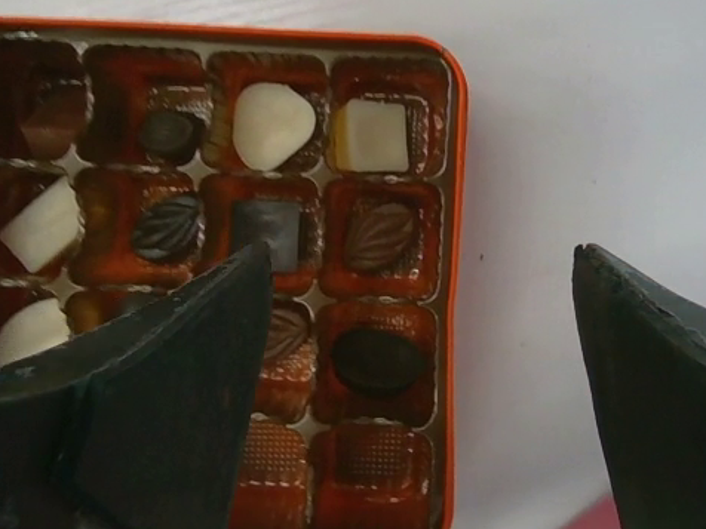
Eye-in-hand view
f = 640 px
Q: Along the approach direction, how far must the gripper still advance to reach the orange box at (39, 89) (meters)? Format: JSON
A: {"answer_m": 0.090}
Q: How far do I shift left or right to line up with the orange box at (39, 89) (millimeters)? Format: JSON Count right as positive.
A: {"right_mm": -138}
